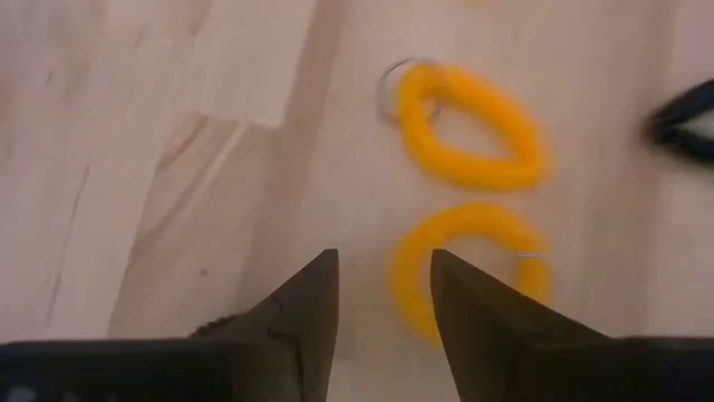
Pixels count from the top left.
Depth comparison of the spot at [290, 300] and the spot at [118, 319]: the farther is the spot at [118, 319].
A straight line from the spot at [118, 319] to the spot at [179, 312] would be 2.4 cm long.
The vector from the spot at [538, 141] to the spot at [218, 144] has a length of 12.3 cm.
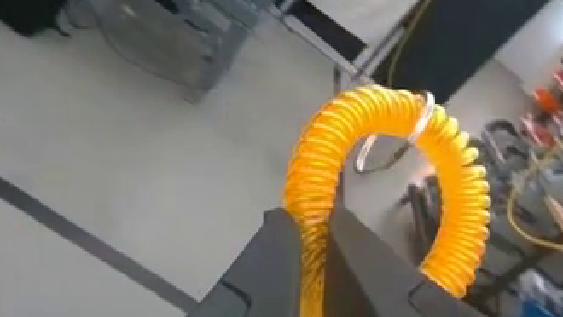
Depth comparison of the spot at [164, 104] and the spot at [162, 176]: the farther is the spot at [164, 104].
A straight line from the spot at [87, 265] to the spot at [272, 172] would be 124.8 cm long.
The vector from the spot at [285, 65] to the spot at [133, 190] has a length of 219.4 cm.
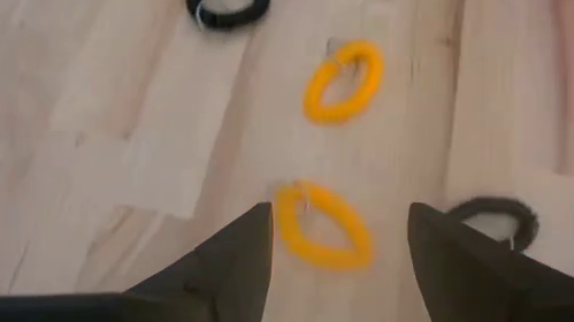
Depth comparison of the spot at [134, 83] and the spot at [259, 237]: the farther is the spot at [134, 83].
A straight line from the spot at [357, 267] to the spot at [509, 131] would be 13.3 cm long.
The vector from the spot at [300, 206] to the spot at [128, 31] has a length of 15.1 cm.
